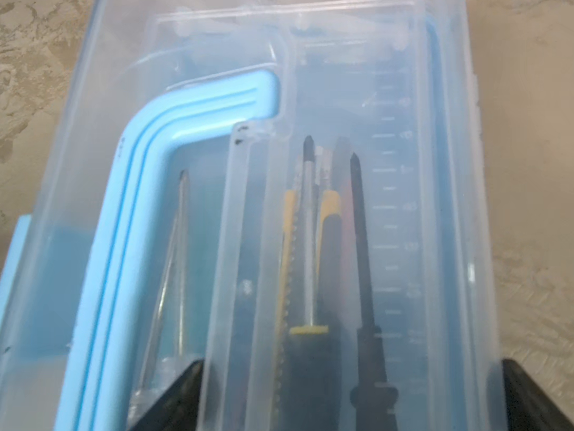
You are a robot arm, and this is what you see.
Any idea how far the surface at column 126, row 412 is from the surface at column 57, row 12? about 354 mm
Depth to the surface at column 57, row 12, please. about 344 mm
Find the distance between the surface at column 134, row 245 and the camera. about 119 mm
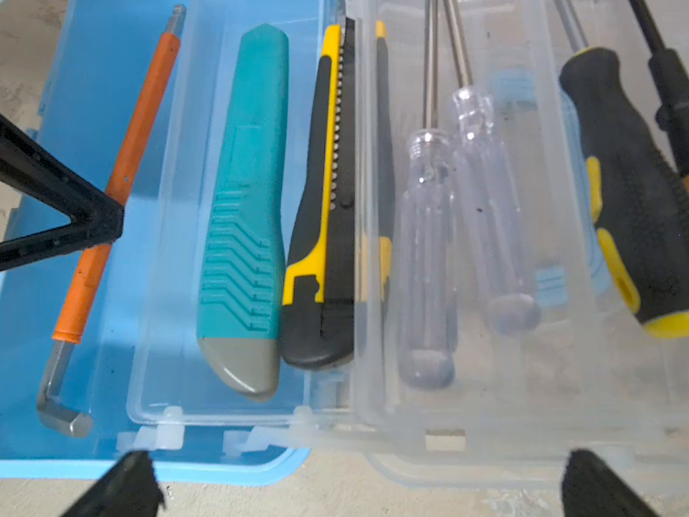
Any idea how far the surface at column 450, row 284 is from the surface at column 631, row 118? about 70 mm
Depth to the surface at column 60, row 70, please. about 264 mm
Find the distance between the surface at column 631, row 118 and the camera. about 137 mm
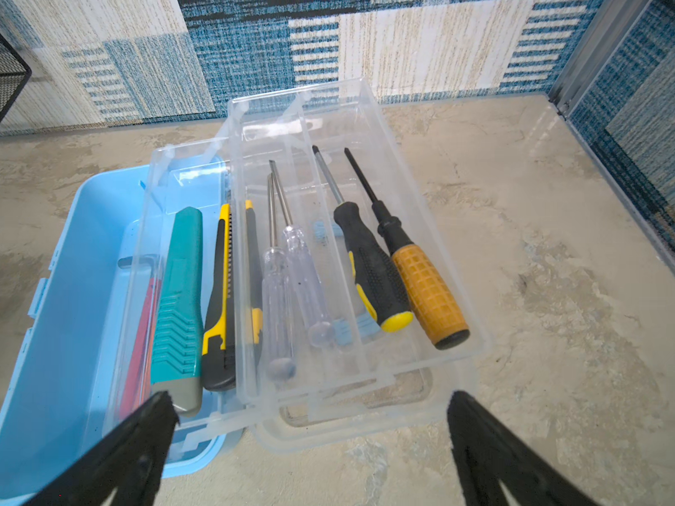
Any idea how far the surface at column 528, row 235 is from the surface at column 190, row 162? about 365 mm
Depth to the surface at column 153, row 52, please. about 391 mm
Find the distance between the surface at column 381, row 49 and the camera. about 423 mm
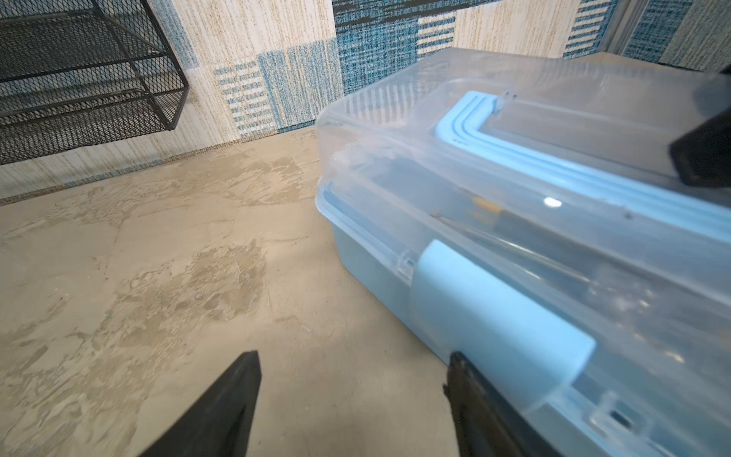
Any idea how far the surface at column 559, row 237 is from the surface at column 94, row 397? about 291 mm
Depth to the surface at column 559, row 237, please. about 89 mm
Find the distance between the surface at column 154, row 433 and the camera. about 161 mm
